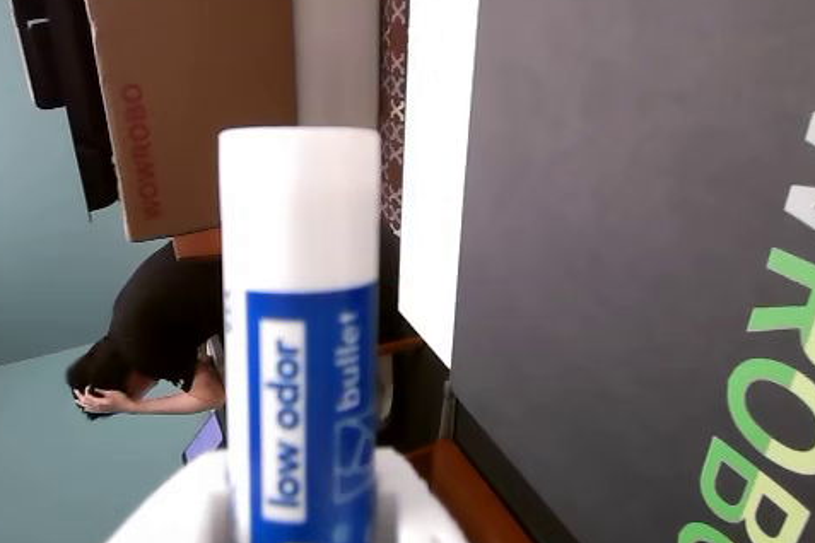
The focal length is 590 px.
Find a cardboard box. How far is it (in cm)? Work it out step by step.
Pixel: (187, 40)
Endpoints: (96, 58), (290, 37)
Span in the image = sqrt((290 - 96)**2 + (58 - 37)**2) = 195 px
Actual span ~ 20.1 cm
Distance = focal length * actual span / span in the image = 590 * 20.1 / 195 = 60.8 cm
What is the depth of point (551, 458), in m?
0.327
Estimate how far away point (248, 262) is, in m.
0.083
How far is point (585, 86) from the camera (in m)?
0.259
